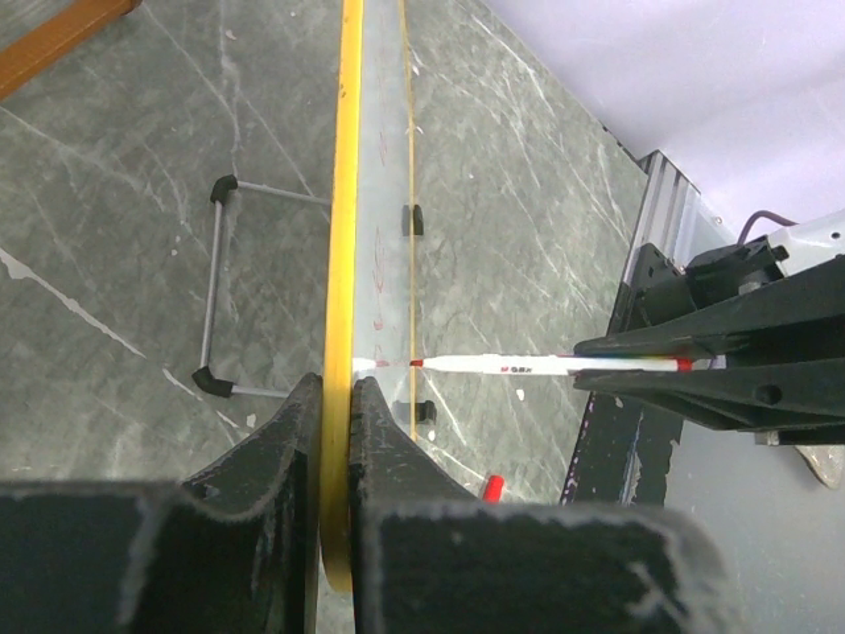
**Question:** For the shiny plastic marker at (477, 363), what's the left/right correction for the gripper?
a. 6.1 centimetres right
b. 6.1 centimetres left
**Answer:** a

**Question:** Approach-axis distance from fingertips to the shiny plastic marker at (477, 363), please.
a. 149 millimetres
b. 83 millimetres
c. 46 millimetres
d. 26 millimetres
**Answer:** b

